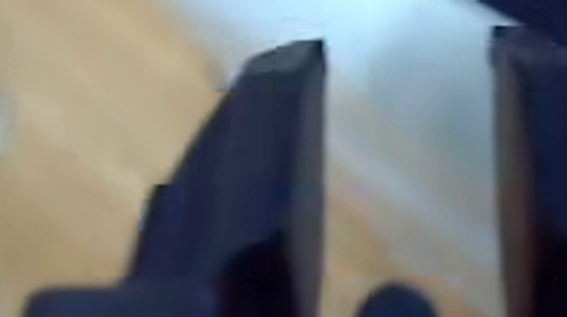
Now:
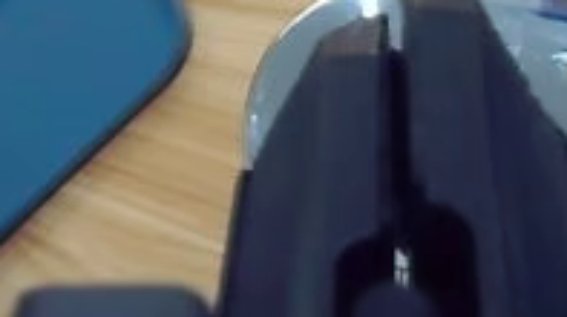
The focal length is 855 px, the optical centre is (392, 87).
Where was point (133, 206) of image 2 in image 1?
out of view
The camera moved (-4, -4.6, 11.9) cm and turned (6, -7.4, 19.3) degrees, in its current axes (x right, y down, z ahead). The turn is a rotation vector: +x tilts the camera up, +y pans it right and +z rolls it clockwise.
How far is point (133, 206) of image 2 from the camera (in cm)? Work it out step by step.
In image 1: out of view, so can't triangulate
Depth ≈ 39.5 cm
